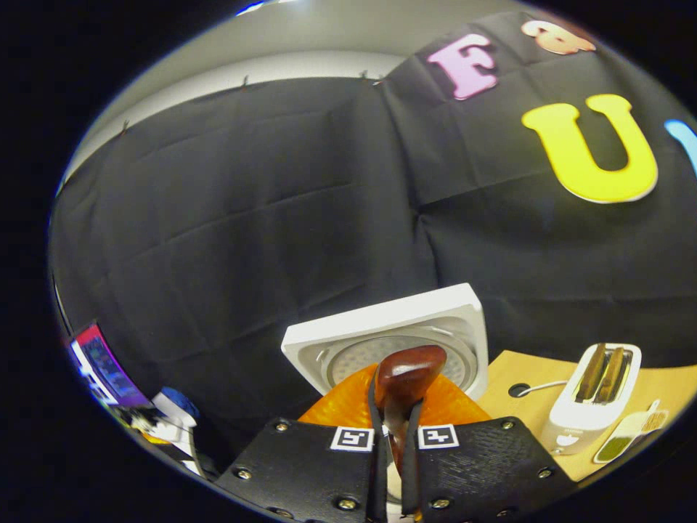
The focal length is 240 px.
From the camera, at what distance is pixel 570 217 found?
358 millimetres

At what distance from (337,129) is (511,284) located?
912mm

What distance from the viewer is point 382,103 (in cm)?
65.8

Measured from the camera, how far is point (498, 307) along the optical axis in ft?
1.935

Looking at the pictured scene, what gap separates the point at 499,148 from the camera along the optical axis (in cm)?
45.8

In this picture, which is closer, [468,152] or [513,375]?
[513,375]

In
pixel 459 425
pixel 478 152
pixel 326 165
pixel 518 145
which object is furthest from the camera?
pixel 326 165

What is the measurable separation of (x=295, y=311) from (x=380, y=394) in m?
0.795

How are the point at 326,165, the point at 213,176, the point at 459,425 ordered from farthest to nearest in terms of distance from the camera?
the point at 326,165 → the point at 213,176 → the point at 459,425

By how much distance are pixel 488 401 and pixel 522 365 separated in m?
0.170

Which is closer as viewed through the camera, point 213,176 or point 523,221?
point 523,221

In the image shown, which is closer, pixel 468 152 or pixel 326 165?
pixel 468 152

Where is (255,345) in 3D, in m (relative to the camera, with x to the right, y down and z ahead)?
(-0.362, 0.347, 0.779)

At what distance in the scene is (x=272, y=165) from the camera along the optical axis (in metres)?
0.778

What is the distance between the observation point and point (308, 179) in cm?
83.4

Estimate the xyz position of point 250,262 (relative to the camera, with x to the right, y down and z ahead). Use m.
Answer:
(-0.348, 0.003, 0.770)

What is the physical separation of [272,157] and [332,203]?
0.316 m

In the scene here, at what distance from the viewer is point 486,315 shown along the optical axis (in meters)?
0.626

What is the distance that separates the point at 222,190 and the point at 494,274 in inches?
37.22

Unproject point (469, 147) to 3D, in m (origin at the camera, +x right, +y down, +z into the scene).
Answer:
(0.323, -0.375, 0.520)

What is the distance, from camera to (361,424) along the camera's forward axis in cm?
7.4

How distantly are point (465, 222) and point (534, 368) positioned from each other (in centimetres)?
52.6

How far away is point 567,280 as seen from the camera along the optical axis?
411 mm
